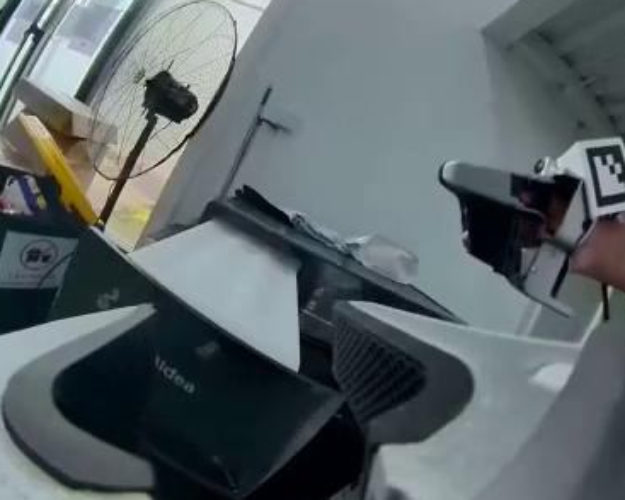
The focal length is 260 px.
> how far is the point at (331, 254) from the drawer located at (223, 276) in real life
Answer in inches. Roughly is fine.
13
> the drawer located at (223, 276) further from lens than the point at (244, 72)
no
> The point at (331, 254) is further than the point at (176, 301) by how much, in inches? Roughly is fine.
17
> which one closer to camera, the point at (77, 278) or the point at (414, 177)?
point at (77, 278)
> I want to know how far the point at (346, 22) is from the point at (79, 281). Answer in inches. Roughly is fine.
61
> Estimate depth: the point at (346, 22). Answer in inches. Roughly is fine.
41
